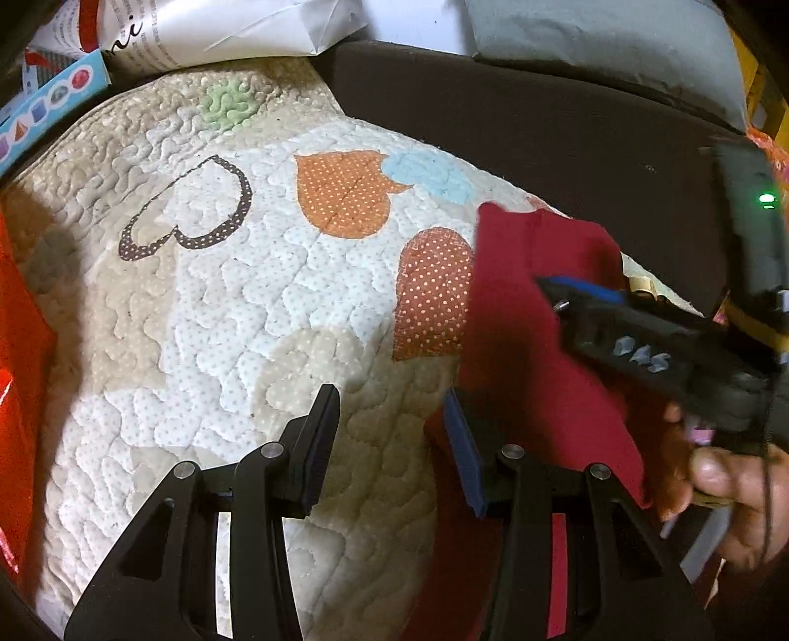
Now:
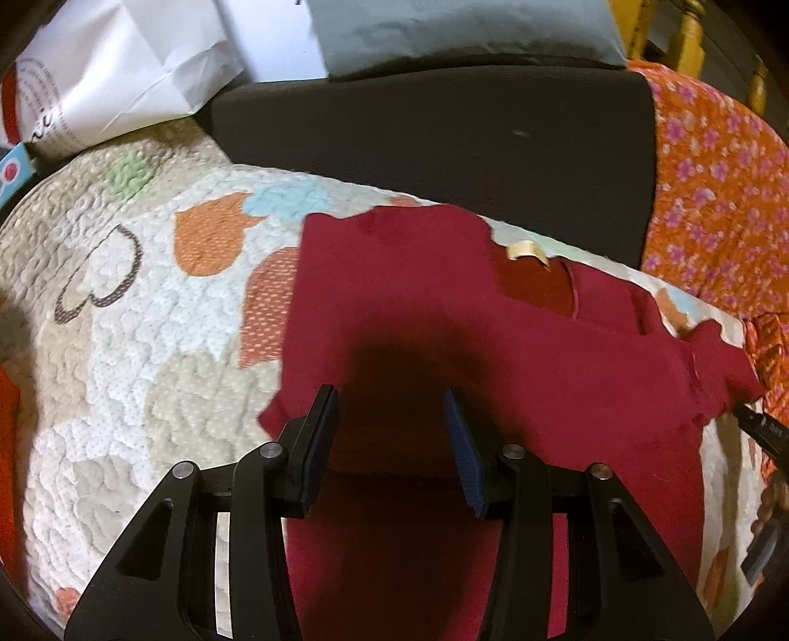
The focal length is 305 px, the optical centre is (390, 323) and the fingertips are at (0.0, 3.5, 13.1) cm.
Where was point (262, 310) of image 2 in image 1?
[419, 294]
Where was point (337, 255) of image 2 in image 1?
[514, 252]
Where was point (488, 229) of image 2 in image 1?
[620, 257]
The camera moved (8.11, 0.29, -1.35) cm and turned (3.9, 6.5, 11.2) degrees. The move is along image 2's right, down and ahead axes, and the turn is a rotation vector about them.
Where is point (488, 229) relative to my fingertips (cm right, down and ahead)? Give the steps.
In image 1: (620, 257)
Lens distortion: too large to triangulate
Depth by eye ≈ 25.4 cm
Right of the camera ≈ 8.8 cm
Down from the camera ≈ -8.4 cm
Offset = (right, down, depth) - fingertips = (8.8, -8.4, 25.4) - (0.0, 3.5, 13.1) = (8.8, -11.9, 12.3) cm
Would closing now pinch that exact spot? no
